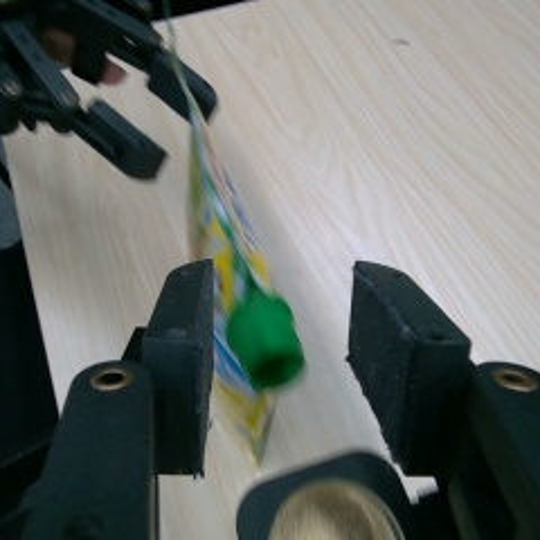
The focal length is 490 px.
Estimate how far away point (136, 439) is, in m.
0.06
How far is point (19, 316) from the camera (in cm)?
43.8
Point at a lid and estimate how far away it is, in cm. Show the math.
Position in the image: (262, 325)
Edges: (246, 299), (287, 382)
Apparent span = sqrt((287 - 246)**2 + (382 - 299)**2) = 93 px
Actual span ~ 2.5 cm
Distance from the camera = focal length * actual span / apparent span = 490 * 2.5 / 93 = 13.2 cm
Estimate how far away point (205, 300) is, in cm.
9.0
